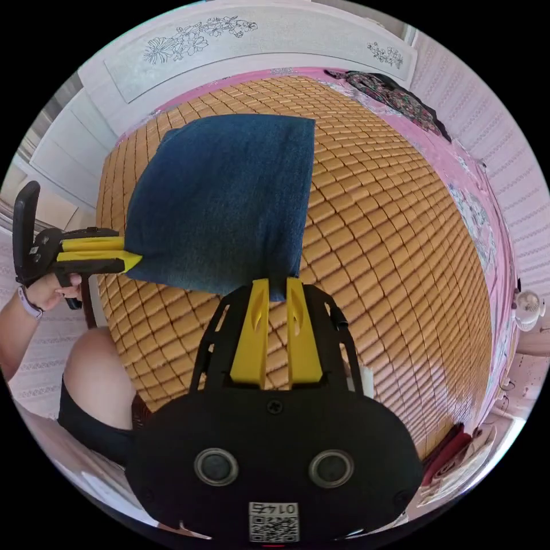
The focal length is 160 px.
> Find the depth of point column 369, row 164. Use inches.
6.6 inches
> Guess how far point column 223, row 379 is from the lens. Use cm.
5.6 centimeters
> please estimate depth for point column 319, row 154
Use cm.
18.2 centimeters
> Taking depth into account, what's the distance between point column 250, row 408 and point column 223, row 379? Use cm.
1.9 centimeters
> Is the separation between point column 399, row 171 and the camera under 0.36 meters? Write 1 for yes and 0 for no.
1
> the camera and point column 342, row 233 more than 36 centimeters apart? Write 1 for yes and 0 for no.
0
